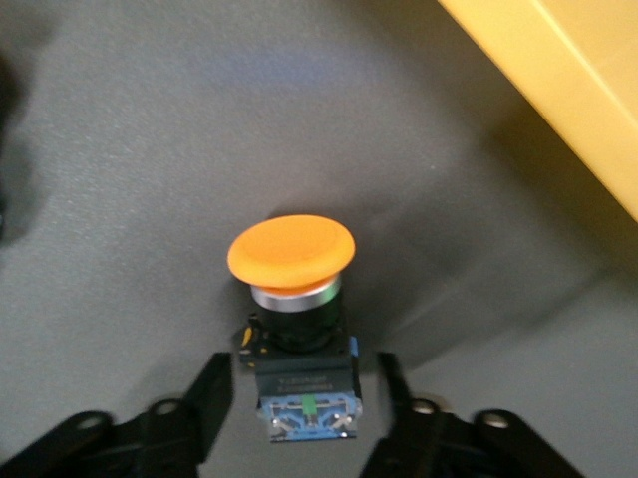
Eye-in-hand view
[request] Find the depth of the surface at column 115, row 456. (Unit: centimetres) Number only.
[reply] 10.2
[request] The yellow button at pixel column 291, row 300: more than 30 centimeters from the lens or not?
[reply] no
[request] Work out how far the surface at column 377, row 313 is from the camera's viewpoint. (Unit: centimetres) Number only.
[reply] 14.9
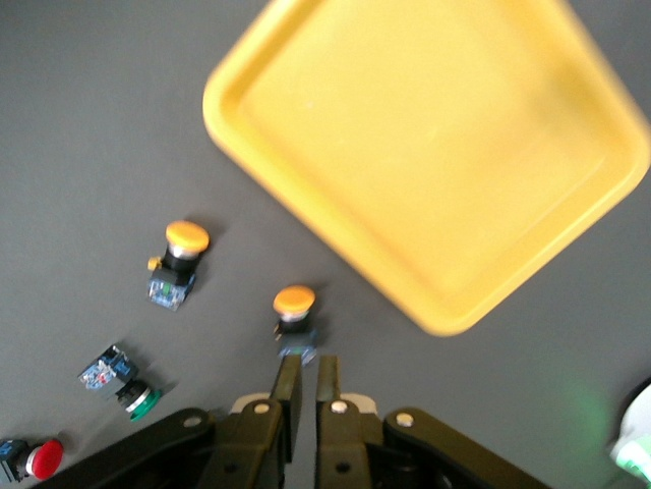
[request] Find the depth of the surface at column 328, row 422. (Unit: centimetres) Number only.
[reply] 11.1
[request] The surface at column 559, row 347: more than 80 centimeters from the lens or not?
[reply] no
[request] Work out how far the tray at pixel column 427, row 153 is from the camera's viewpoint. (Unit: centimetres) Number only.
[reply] 36.7
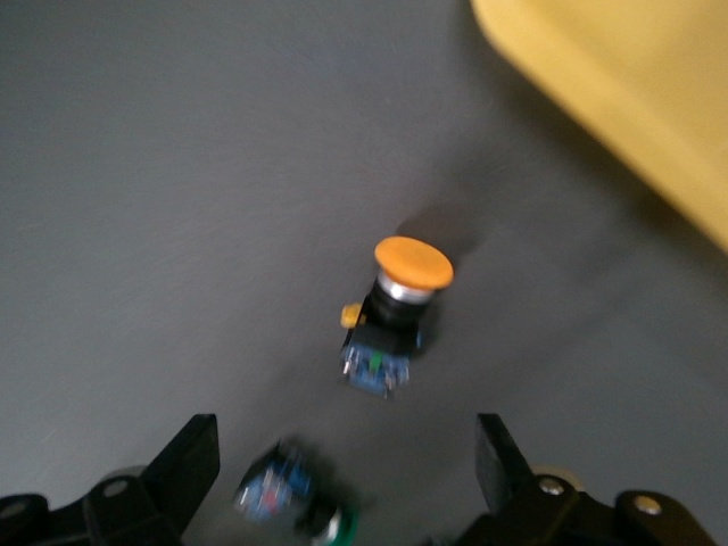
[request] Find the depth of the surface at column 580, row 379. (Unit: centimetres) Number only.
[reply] 25.0
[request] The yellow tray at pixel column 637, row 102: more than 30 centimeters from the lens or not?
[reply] no
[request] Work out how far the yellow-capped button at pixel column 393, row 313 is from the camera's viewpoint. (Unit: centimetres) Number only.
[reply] 22.3
